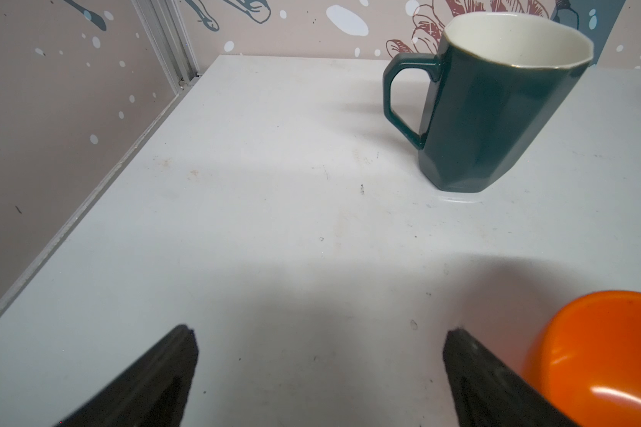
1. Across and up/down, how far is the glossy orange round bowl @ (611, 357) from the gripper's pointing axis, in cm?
13.6 cm right, 3.1 cm down
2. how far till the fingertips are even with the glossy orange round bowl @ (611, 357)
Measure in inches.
0.5 in
